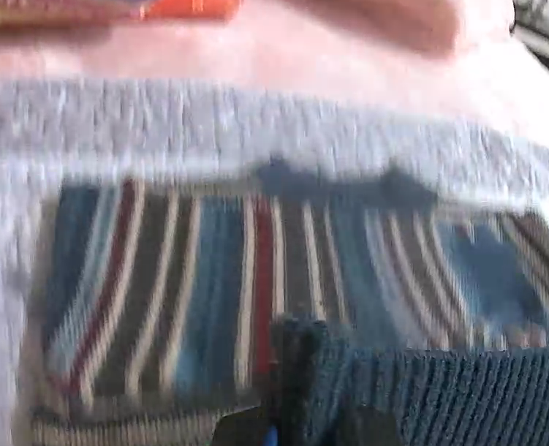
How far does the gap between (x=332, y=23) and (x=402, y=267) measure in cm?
58.3

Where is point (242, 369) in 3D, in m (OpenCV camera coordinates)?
(-0.021, 0.090, 0.267)

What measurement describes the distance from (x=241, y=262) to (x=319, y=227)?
7.3 centimetres

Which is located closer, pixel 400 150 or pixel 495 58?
pixel 400 150

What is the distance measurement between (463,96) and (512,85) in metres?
0.245

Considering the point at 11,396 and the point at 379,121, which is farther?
the point at 379,121

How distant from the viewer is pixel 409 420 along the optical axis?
0.334ft

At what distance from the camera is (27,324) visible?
27.1 cm

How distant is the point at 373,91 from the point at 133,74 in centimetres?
32.7

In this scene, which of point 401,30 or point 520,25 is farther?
point 520,25

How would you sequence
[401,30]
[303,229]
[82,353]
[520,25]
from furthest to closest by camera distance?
[520,25] > [401,30] > [303,229] > [82,353]

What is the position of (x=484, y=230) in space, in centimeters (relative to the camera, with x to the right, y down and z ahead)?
(20.9, 0.5, 41.5)

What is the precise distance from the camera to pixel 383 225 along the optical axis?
0.377 metres

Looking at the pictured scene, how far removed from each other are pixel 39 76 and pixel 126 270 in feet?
1.058

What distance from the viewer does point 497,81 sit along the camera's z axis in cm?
80.9

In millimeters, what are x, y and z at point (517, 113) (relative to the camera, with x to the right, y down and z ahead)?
(438, -208, 717)

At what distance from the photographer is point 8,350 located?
0.834 ft

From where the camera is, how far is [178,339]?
272 millimetres

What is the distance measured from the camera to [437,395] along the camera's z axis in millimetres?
107

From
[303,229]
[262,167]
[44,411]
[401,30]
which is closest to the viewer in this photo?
[44,411]

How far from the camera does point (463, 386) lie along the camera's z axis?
0.110 metres

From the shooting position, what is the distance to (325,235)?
0.354 metres

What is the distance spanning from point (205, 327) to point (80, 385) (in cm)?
9.0
